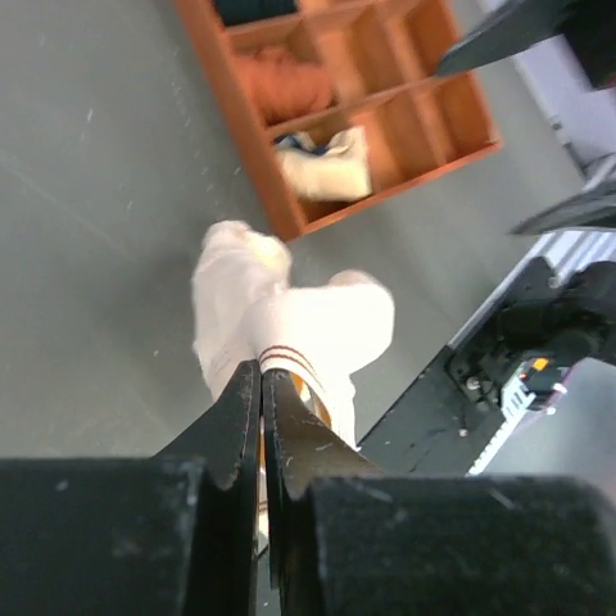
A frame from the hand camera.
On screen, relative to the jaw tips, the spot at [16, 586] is lower.
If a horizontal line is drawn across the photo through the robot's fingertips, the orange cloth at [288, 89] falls above it.
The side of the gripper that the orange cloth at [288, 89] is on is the right.
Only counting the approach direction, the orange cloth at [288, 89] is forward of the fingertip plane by 33.2 centimeters.
